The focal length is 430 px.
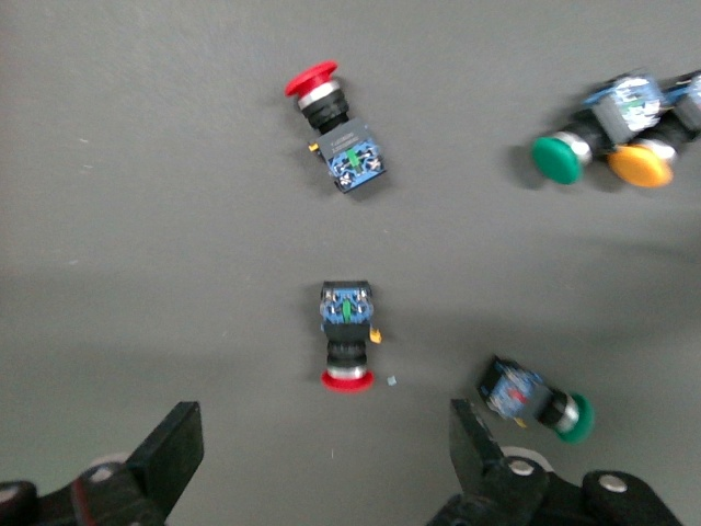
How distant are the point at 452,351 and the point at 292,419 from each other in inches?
5.48

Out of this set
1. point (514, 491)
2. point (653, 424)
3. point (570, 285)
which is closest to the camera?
point (514, 491)

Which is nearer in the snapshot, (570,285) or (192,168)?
(192,168)

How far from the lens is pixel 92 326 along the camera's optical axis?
317 millimetres

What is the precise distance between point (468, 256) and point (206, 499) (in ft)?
0.95

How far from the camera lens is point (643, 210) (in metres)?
0.32

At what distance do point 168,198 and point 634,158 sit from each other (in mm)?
324

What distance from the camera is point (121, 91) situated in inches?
11.25

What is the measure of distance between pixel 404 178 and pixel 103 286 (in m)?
0.23

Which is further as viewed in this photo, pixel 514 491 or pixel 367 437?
pixel 367 437

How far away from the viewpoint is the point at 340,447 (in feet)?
1.14

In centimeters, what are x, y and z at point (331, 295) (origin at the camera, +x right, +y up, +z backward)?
(-1.6, -1.9, -29.8)

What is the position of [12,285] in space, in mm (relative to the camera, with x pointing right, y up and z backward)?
(-249, -13, -307)

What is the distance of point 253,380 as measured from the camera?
0.33 meters

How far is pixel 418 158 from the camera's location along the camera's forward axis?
30.6 centimetres

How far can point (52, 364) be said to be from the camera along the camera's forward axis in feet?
1.05

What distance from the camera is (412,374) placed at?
0.34 m

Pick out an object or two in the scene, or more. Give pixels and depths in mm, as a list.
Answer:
- green-capped button [559, 160]: 287 mm
- red-capped button [347, 341]: 301 mm
